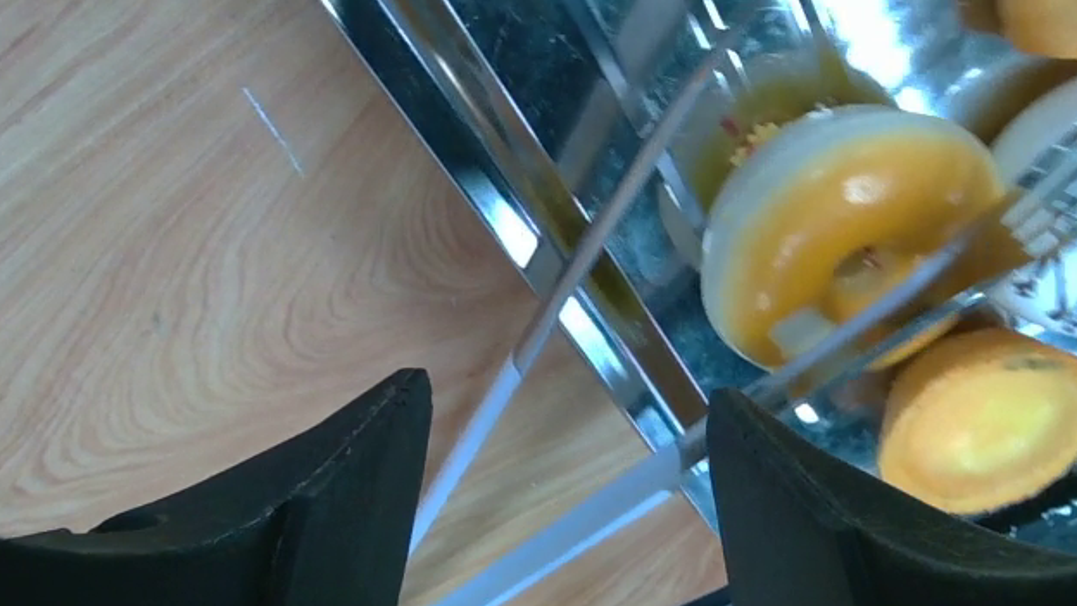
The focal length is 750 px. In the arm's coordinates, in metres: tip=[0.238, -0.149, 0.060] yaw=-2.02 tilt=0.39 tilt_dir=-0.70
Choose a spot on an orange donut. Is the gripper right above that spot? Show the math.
Orange donut: at (810, 194)
Where the gripper would land: (552, 290)
Error right in the picture ≈ 0.051 m
Error up in the picture ≈ 0.035 m
Picture right, in the arm's axes = (cos(yaw), sin(yaw)) = (cos(-2.02), sin(-2.02)) = (-0.434, -0.901)
Picture up, in the arm's axes = (-sin(yaw), cos(yaw)) = (0.901, -0.434)
Move = error right × picture right + error up × picture up = 0.051 × (-0.434, -0.901) + 0.035 × (0.901, -0.434) = (0.009, -0.061) m
New position = tip + move = (0.238, -0.149) + (0.009, -0.061) = (0.247, -0.210) m
Distance to move = √(0.009² + (-0.061)²) = 0.062 m
Lined up (within 0.02 m)? 0.062 ≥ 0.02, so no
